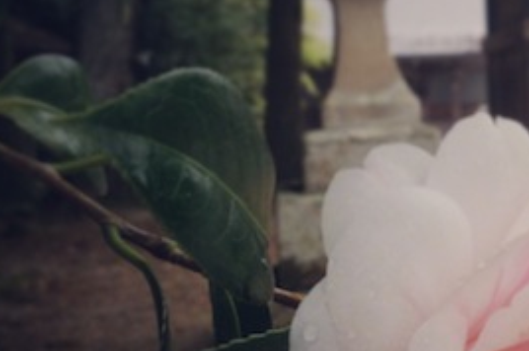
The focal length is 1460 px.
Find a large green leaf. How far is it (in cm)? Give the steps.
Pixel: (164, 158)
Edge pixels: (26, 64), (267, 225)
Size in the image = sqrt((267 - 26)**2 + (225 - 64)**2) = 290 px
True size ~ 6.0 cm
Distance from the camera = focal length * true size / size in the image = 1460 * 6.0 / 290 = 30.2 cm
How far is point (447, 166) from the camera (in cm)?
27.3
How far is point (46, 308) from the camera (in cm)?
43.4
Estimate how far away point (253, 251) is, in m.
0.289
